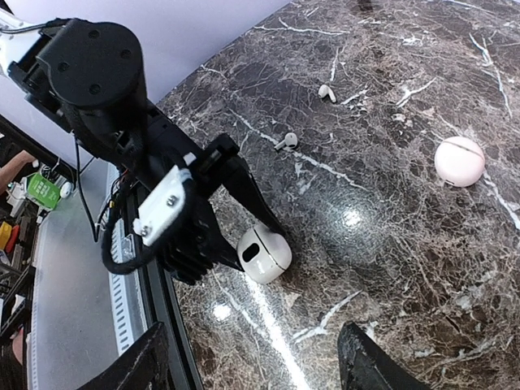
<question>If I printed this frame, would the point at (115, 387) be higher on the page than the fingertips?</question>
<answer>No.</answer>
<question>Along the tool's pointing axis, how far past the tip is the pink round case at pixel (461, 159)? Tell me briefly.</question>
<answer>Roughly 12.9 cm.</answer>
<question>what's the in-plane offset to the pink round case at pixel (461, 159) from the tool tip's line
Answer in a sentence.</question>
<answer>Go 18.2 cm to the right and 3.1 cm up.</answer>
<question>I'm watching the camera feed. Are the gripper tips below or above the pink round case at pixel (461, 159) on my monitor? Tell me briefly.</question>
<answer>The gripper tips appear below the pink round case at pixel (461, 159) in the image.</answer>
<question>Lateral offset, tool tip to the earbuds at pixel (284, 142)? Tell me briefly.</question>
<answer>3.8 cm to the right, approximately.</answer>
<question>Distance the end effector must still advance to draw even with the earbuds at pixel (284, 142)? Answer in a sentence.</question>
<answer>The earbuds at pixel (284, 142) are 26.9 cm ahead.</answer>
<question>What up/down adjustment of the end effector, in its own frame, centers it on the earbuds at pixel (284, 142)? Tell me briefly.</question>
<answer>0.1 cm up.</answer>
